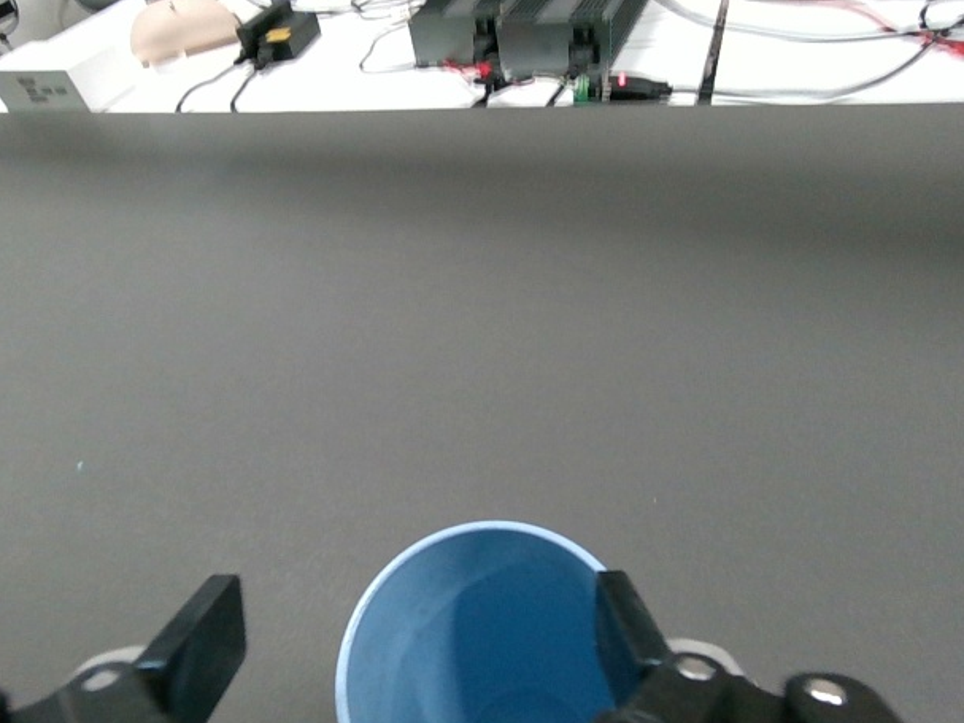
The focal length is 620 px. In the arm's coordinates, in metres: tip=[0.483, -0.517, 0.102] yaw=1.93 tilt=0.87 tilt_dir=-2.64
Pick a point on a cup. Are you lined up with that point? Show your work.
Cup: pixel (482, 645)
Spot straight below the gripper: (472, 707)
Error right in the image ≈ 0.008 m
Error up in the image ≈ 0.013 m
Image right, in the arm's axes = (cos(yaw), sin(yaw)) = (cos(1.93), sin(1.93)) = (-0.352, 0.936)
Image up, in the arm's axes = (-sin(yaw), cos(yaw)) = (-0.936, -0.352)
Move = error right × image right + error up × image up = 0.008 × (-0.352, 0.936) + 0.013 × (-0.936, -0.352) = (-0.015, 0.003) m
New position = tip + move = (0.483, -0.517) + (-0.015, 0.003) = (0.468, -0.514) m
Distance to move = √((-0.015)² + 0.003²) = 0.015 m
Lined up (within 0.02 m)? 0.015 < 0.02, so yes
